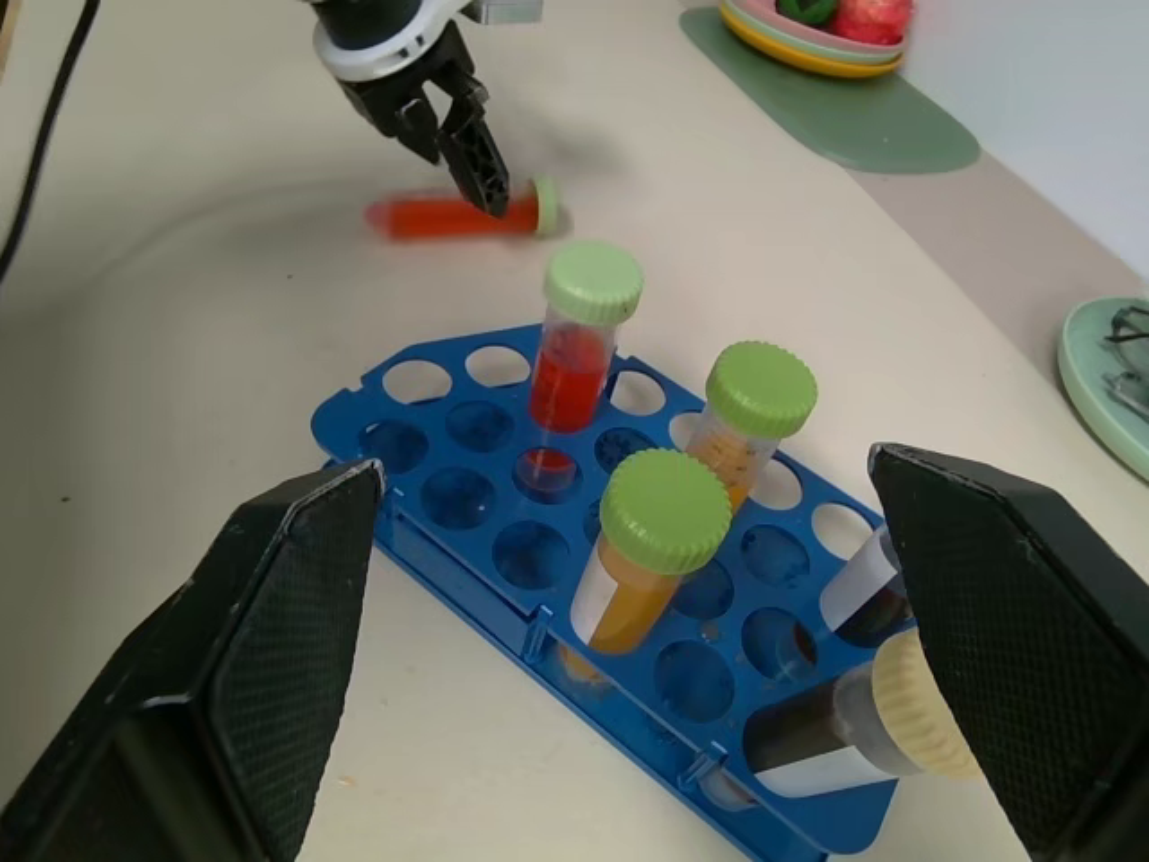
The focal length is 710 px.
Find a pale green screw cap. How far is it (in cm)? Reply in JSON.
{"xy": [665, 510], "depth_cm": 18.5}
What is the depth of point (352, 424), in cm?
27.7
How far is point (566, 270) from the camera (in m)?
0.241
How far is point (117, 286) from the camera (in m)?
0.349
